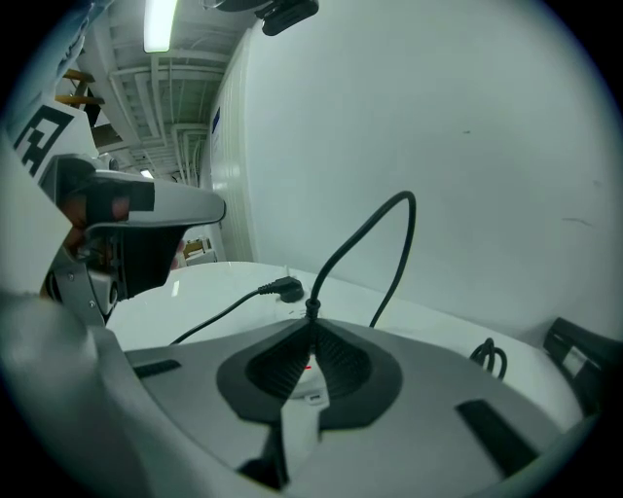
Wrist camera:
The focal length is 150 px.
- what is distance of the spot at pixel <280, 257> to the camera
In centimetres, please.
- 49.1 cm
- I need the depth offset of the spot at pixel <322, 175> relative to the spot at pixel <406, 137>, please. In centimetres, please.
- 12.4 cm
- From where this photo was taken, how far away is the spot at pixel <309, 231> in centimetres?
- 35.2 cm
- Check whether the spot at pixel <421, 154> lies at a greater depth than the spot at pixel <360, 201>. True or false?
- false
